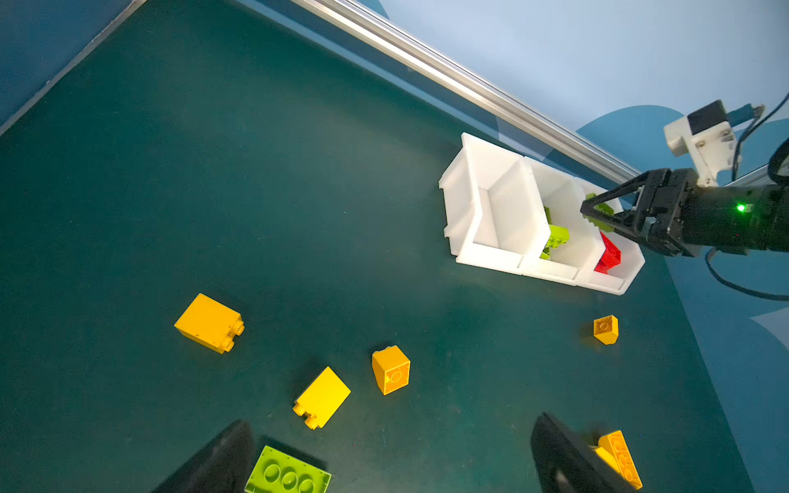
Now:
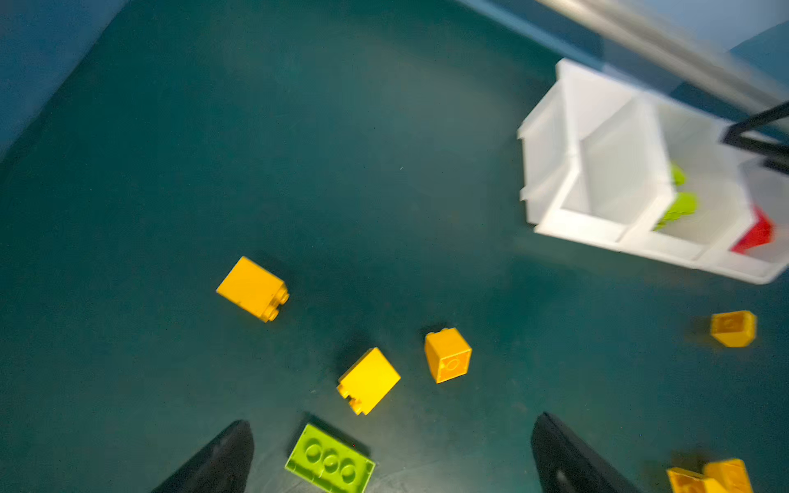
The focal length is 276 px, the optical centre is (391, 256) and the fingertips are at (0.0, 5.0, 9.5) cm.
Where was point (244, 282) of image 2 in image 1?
[201, 316]
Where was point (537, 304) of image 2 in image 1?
[462, 321]
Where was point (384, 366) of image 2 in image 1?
[335, 382]
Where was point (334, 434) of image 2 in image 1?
[291, 453]
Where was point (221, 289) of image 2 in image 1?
[178, 324]
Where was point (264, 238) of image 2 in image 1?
[220, 275]
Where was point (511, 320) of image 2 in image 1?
[443, 335]
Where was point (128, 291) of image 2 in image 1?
[76, 333]
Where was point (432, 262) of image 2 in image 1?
[374, 291]
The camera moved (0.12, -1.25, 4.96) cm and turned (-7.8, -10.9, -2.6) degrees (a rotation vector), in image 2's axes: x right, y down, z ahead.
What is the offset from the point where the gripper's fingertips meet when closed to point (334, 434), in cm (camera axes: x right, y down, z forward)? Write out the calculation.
In image 1: (291, 453)
Lens distortion: small
Corrected for the turn = (291, 453) rotated by (7.8, 10.9, 2.6) degrees = (346, 390)
Shift in y = 390 − 434 = -44 px
Pixels from centre = 390 − 256 = 134 px
Depth = (focal length × move down − pixels from centre × move ahead) ÷ shift = (276 × (-1.25) − 134 × 4.96) ÷ (-44) = (-345 − 664.64) ÷ (-44) = -1009.64 ÷ (-44) = 22.9 cm
Right of the camera ≈ -4.7 cm
Down from the camera ≈ 13.8 cm
Offset = (right, down, depth) − fingertips = (-4.7, 13.8, 22.9) − (0.0, 5.0, 9.5) = (-4.7, 8.8, 13.4) cm
Is that point where the fingertips would close? no
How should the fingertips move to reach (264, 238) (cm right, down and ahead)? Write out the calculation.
In image 1: (220, 275)
Lens distortion: small
Corrected for the turn = (220, 275) rotated by (7.8, 10.9, 2.6) degrees = (286, 231)
Shift in x = 286 − 264 = 22 px
Pixels from centre = 286 − 391 = -105 px
Depth = (focal length × move right − pixels from centre × move ahead) ÷ shift = (276 × 0.12 − (-105) × 4.96) ÷ 22 = (33.12 − (-520.8)) ÷ 22 = 553.92 ÷ 22 = 25.2 cm
Right of the camera = (x − centre x) × depth ÷ focal length = (264 − 391) × 25.2 ÷ 276 = -11.6 cm
Down from the camera = (y − centre y) × depth ÷ focal length = (238 − 256) × 25.2 ÷ 276 = -1.6 cm
Offset = (right, down, depth) − fingertips = (-11.6, -1.6, 25.2) − (0.0, 5.0, 9.5) = (-11.6, -6.6, 15.7) cm
Is that point where the fingertips would close? no
